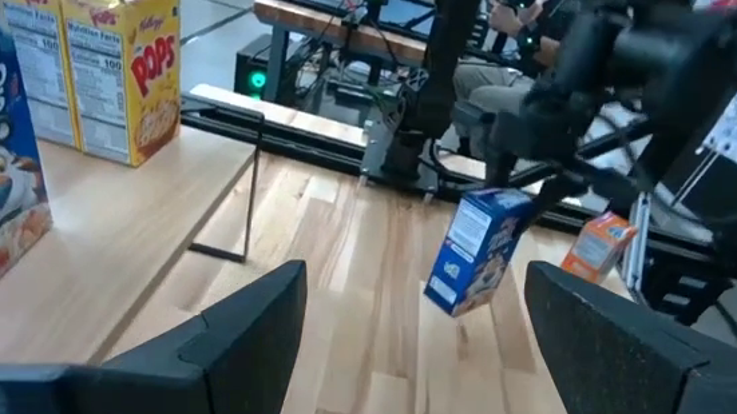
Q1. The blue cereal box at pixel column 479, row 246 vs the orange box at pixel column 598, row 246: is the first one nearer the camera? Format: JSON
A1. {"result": true}

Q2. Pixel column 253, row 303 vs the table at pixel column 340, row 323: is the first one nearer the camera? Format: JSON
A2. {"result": true}

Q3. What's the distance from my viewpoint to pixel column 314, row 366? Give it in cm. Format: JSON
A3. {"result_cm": 40.3}

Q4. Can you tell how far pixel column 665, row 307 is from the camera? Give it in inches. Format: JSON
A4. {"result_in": 29.6}

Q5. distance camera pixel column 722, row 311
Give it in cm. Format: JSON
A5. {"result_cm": 224.5}

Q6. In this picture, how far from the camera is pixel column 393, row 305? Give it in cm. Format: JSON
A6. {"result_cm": 49.0}

